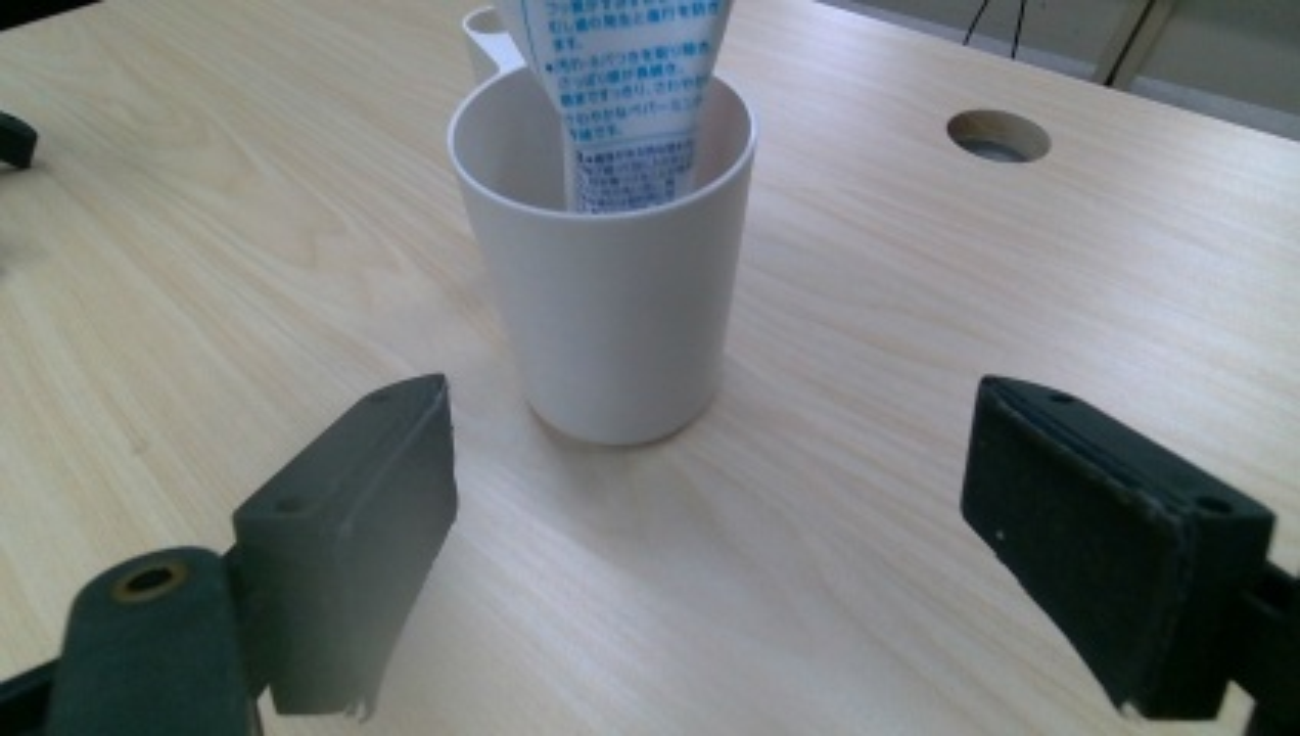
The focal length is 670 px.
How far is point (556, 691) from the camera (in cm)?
17.1
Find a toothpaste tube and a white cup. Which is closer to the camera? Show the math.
Toothpaste tube: pixel (620, 53), depth: about 13.4 cm
White cup: pixel (611, 283), depth: about 15.5 cm
Compare the depths: 13.4 < 15.5
Answer: toothpaste tube
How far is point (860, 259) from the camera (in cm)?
27.5
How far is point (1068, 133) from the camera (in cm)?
33.1
